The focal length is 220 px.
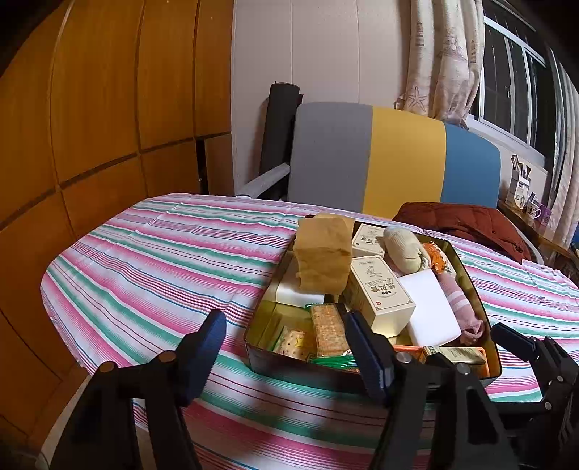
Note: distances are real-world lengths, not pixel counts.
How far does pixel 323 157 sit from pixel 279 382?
987mm

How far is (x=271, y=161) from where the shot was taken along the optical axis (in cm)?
112.5

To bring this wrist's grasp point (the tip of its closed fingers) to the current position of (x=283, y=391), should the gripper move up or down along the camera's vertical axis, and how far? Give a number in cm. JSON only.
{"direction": "down", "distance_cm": 9.6}

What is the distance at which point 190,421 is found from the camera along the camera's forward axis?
14.5cm

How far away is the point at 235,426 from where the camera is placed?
0.483 ft

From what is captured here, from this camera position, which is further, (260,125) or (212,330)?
(260,125)

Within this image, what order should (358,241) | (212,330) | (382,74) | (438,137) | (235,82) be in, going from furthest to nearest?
(235,82)
(382,74)
(438,137)
(358,241)
(212,330)

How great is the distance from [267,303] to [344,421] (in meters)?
0.146

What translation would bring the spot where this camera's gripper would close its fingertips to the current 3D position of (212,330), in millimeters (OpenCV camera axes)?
(-33, 1, -36)

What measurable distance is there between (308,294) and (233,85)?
147.7 centimetres

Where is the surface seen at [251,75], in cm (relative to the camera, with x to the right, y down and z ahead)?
(-20.8, -111.5, 106.3)

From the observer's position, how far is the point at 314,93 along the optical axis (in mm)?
1040

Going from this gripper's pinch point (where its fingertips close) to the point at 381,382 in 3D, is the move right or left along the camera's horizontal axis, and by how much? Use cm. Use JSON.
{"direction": "right", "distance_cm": 3.5}

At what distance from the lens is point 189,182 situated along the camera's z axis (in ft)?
3.413

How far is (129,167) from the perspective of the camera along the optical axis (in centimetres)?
65.3

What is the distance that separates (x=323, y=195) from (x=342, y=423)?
986 mm

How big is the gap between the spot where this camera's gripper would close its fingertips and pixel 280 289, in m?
0.139

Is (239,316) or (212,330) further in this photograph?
(239,316)

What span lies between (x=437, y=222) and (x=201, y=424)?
26.67 inches

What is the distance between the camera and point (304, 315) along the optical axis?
25.7 centimetres

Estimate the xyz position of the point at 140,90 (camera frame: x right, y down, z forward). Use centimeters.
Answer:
(-56.2, -63.6, 55.7)

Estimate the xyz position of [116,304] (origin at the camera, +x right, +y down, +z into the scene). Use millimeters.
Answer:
(-254, 78, 259)

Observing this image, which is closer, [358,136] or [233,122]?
[358,136]

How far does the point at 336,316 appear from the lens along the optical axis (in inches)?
8.53

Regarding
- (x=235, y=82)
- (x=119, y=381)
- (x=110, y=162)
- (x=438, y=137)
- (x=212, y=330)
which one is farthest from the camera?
(x=235, y=82)

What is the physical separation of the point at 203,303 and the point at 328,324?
0.169 meters

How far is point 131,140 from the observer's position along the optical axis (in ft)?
2.042
